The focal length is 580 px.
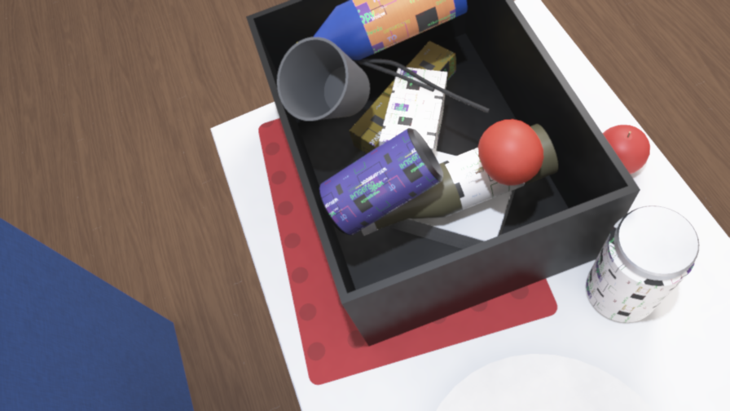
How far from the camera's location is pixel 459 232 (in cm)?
68.6

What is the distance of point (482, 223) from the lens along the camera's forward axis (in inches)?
27.04

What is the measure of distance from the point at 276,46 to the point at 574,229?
44.9cm

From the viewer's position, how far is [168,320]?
137.9cm

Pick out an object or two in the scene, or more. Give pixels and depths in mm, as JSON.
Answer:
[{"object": "bottle", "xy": [384, 23], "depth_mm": 681}, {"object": "can", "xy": [380, 182], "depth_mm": 590}, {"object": "cup", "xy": [321, 81], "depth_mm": 717}, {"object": "jar", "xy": [642, 262], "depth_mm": 535}]

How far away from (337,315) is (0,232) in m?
0.54

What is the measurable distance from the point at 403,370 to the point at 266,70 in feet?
1.26

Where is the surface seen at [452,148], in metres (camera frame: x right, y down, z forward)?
(0.119, -0.078, 0.793)

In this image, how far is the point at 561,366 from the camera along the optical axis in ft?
2.08

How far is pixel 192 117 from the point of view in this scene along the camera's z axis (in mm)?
1684

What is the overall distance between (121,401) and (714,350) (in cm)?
90.3

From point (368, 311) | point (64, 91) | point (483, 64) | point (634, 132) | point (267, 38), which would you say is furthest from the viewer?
point (64, 91)

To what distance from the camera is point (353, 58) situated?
2.336ft

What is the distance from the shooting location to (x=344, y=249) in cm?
75.0

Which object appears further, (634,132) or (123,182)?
(123,182)

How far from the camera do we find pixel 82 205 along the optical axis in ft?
5.26

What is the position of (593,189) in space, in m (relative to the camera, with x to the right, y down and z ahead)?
(0.248, -0.017, 0.632)

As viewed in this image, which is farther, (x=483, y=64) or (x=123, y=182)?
(x=123, y=182)
